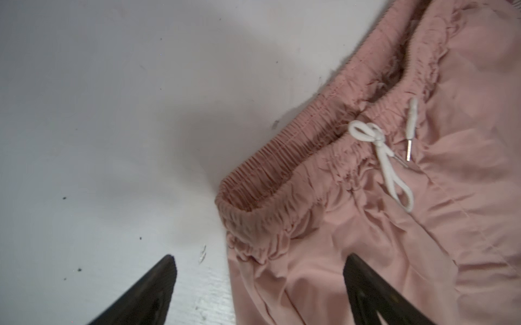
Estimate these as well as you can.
[request] If the white drawstring at (368,132) stays put and the waistband at (285,199) is nudged so they separate, which way is the waistband at (285,199) nudged, left or right, as the camera sees it?
[reply] Left.
[request] To crop the white drawstring at (368,132) out of the photo while keeping the waistband at (285,199), which edge should you trim from: top or bottom?
[reply] Top.
[request] If the image is cropped to the columns between its left edge and the white drawstring at (368,132)'s center, is the waistband at (285,199)'s center inside the crop?
[reply] Yes.
[request] In a y-up frame laid over the photo, is the y component of the offset vector from the waistband at (285,199) toward the white drawstring at (368,132) positive or negative?
[reply] Positive.
